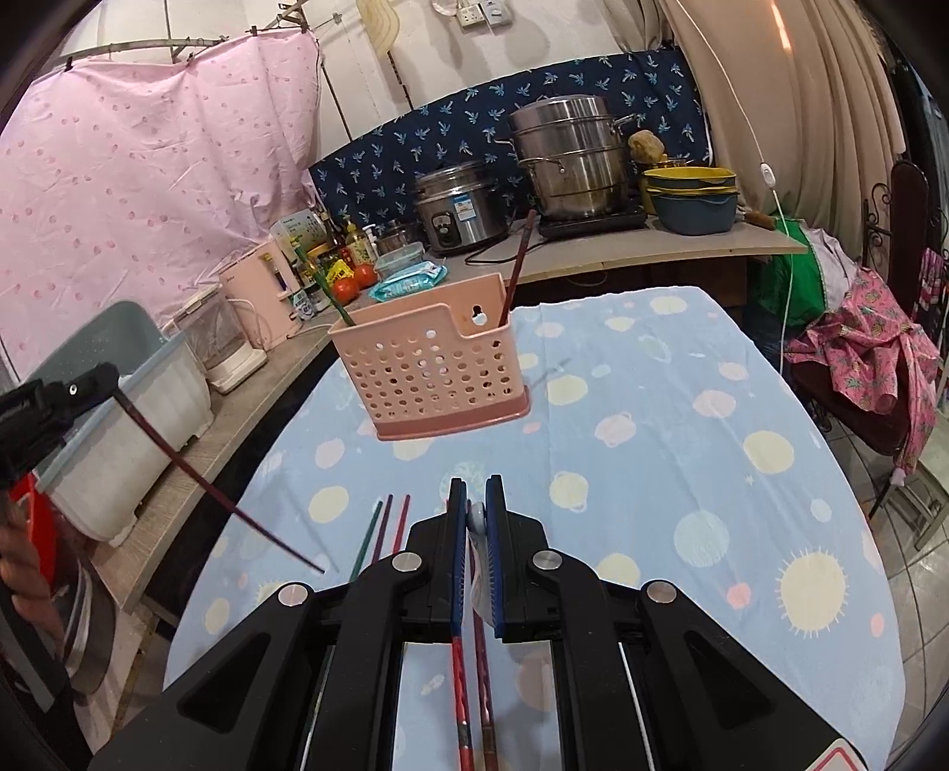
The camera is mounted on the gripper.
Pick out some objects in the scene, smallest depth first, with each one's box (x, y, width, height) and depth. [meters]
- pink plastic basket: [329, 274, 201, 166], 0.366 m
- blue plastic basin: [651, 193, 87, 42], 0.639 m
- stainless steel steamer pot: [509, 95, 123, 125], 0.699 m
- silver rice cooker: [416, 161, 93, 93], 0.919 m
- red tomato: [331, 278, 29, 27], 0.959 m
- red tomato: [354, 264, 24, 25], 1.029 m

